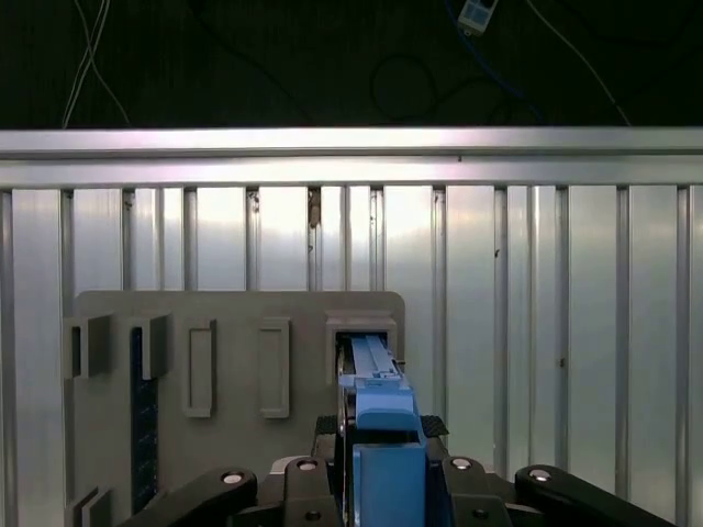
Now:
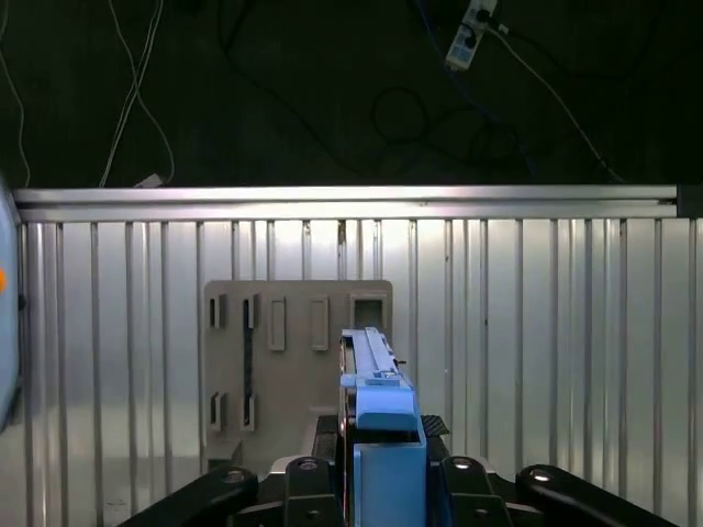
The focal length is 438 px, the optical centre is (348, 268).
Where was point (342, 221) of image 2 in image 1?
[315, 188]
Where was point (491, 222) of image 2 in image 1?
[574, 190]
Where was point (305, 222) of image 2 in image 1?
[251, 190]
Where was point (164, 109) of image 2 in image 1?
[123, 80]
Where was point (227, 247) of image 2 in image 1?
[115, 234]
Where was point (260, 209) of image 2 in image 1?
[174, 168]
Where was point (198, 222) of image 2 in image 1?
[64, 190]
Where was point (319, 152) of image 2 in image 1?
hidden
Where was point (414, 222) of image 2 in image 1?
[441, 190]
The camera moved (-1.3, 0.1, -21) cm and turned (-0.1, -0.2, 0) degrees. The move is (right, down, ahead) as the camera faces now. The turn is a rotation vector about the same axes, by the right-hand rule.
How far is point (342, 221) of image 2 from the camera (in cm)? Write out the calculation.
Same point in image 1: (315, 188)
Lens distortion: small
Corrected for the turn = (315, 188) rotated by (0.1, 0.2, 0) degrees = (317, 187)
Disparity in y = 187 − 221 = -34 px
Pixels from centre = 187 − 268 = -81 px
Depth = (focal length × move down − pixels from centre × move ahead) / disparity = (438 × 0.1 − (-81) × (-21)) / (-34) = (43.8 − 1701) / (-34) = -1657.2 / (-34) = 48.7 cm
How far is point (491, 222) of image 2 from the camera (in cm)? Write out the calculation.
Same point in image 1: (574, 190)
Lens distortion: small
Corrected for the turn = (574, 190) rotated by (0.1, 0.2, 0) degrees = (576, 189)
Disparity in x = 576 − 491 = 85 px
Pixels from centre = 576 − 348 = 228 px
Depth = (focal length × move right − pixels from centre × move ahead) / disparity = (438 × (-1.3) − 228 × (-21)) / 85 = (-569.4 − (-4788)) / 85 = 4218.6 / 85 = 49.6 cm
